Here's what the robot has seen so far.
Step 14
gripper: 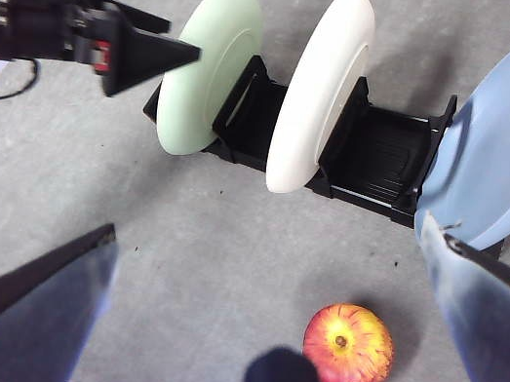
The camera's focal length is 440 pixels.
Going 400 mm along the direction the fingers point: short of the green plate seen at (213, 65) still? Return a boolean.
false

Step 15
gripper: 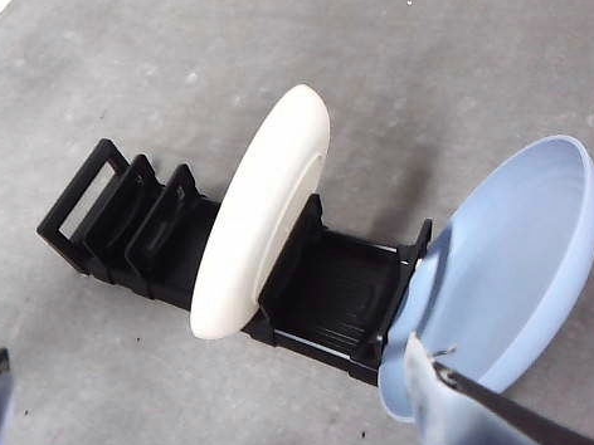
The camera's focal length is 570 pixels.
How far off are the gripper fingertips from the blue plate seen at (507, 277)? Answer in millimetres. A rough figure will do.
287 mm

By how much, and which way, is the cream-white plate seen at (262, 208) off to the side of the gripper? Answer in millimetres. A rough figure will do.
28 mm right

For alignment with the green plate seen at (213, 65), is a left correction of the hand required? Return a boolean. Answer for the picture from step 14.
true

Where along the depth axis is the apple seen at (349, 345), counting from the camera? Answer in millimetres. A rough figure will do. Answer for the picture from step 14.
343 mm

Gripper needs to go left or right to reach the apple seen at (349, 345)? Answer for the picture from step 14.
right

